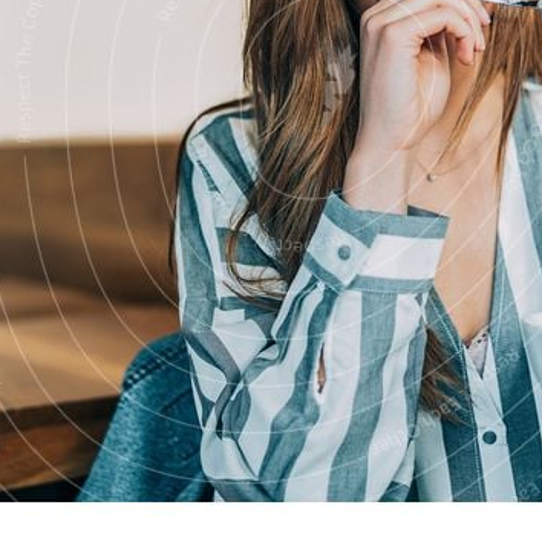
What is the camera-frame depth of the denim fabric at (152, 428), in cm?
76.2
